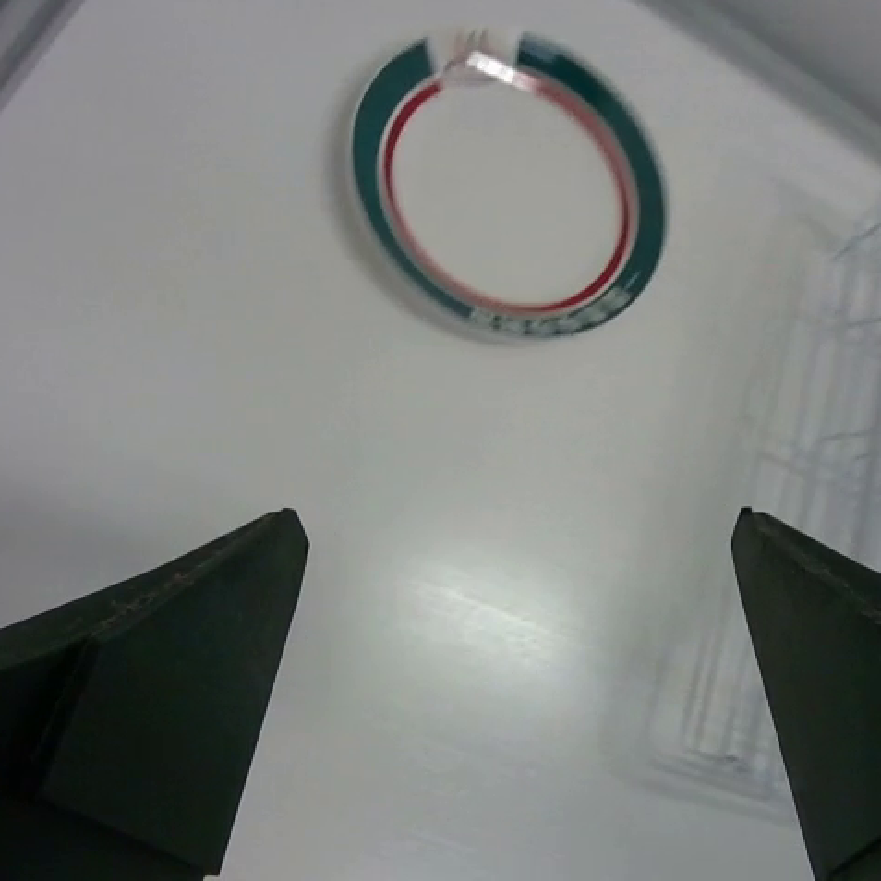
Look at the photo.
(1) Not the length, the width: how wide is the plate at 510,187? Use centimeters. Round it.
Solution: 20 centimeters
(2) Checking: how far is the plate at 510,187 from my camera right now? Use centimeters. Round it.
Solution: 44 centimeters
